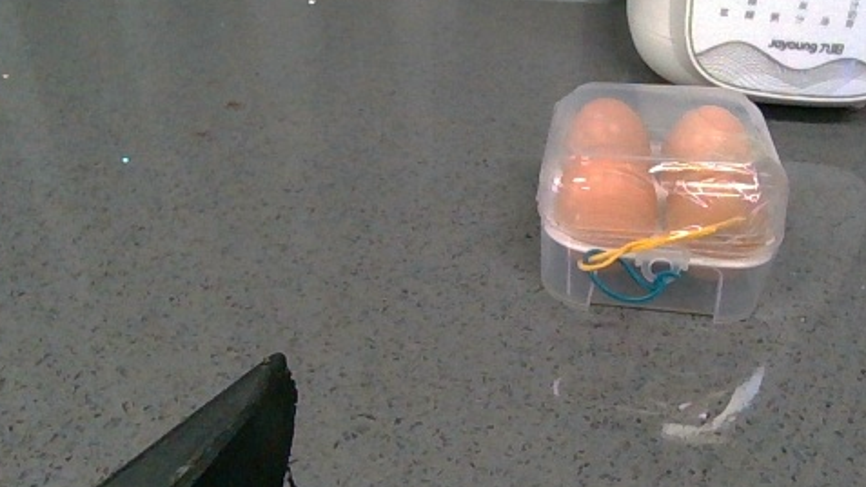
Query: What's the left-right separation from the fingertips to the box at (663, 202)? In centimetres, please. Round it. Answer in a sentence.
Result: Measured sideways from the fingers, the position of the box at (663, 202) is 5 cm right.
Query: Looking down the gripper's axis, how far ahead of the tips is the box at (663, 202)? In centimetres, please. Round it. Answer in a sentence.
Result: Moving straight along its axis, the tool tip reaches the level of the box at (663, 202) after 18 cm.
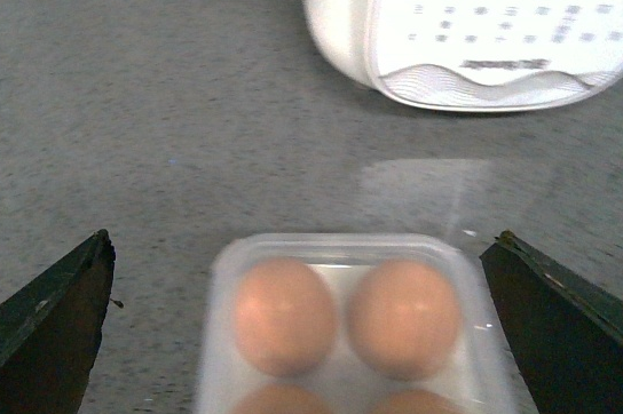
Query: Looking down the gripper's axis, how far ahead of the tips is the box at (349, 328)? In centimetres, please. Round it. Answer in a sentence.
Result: Moving straight along its axis, the tool tip reaches the level of the box at (349, 328) after 3 cm.
